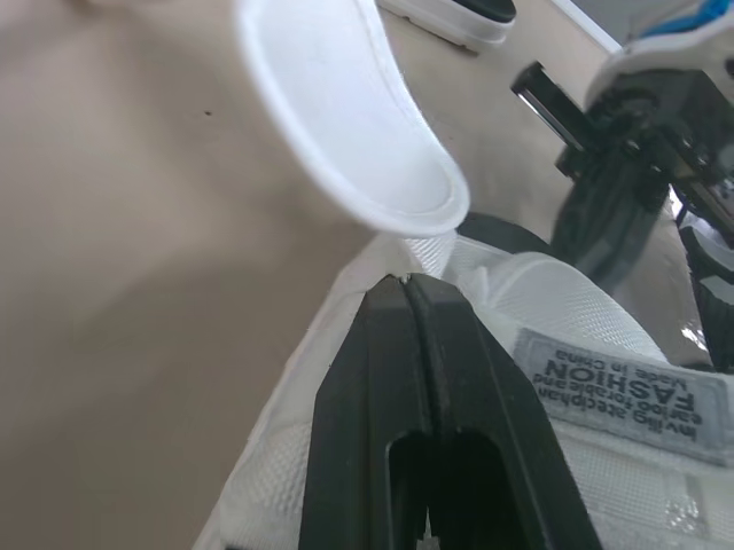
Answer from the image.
Which is the more faraway one, the point at 705,87 or the point at 38,433?
The more distant is the point at 705,87.
Which is the more faraway one, the point at 34,301 or the point at 225,249?
The more distant is the point at 225,249.
Which is the more faraway one, the point at 611,469 or the point at 458,180?
The more distant is the point at 458,180.
Based on this photo, what's the distance between the point at 34,301 and the point at 38,433?
My estimate is 30 mm.
camera to the point at 177,280 distance pls
It's about 122 mm away.
Based on this photo, what's the distance between the point at 705,87 and the point at 458,180?
Looks like 109 mm.
The point at 225,249 to the point at 611,469, how far?
roughly 110 mm
